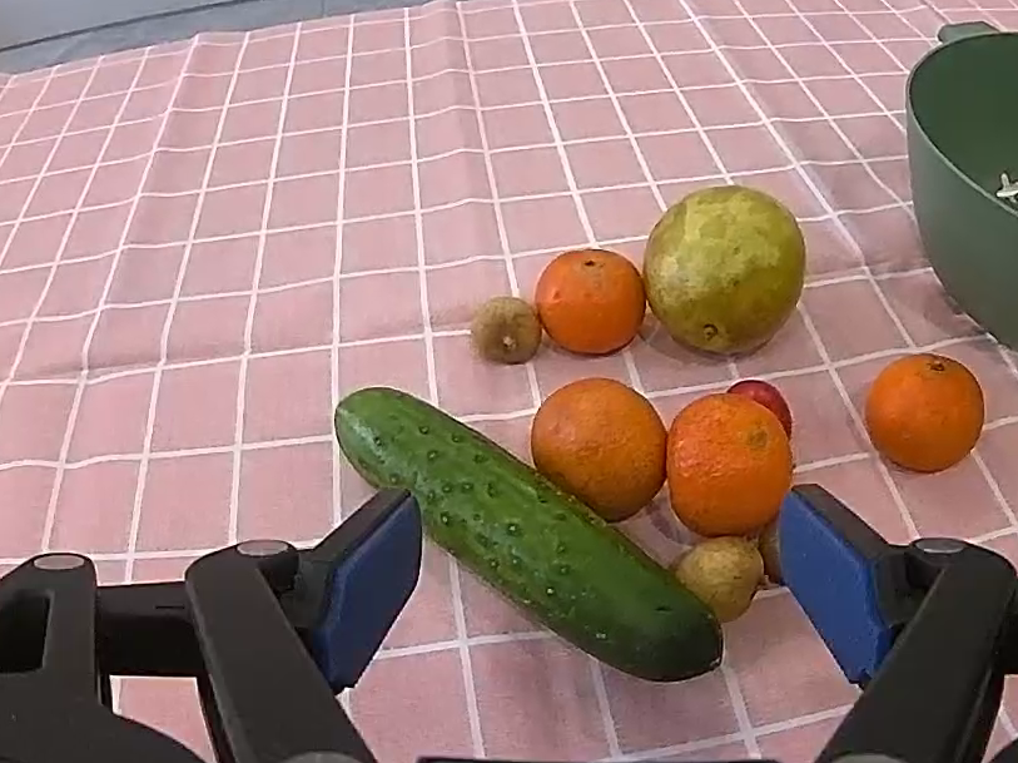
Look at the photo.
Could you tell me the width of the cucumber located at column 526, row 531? The cucumber located at column 526, row 531 is approximately 1.4 inches in width.
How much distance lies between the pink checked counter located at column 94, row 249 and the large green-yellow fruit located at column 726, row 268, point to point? From the pink checked counter located at column 94, row 249 to the large green-yellow fruit located at column 726, row 268 it is 12.4 inches.
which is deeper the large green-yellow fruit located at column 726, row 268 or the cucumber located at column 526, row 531 For the large green-yellow fruit located at column 726, row 268 versus the cucumber located at column 526, row 531, the deeper object is the large green-yellow fruit.
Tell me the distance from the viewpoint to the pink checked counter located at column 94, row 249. The camera is separated from the pink checked counter located at column 94, row 249 by 16.7 inches.
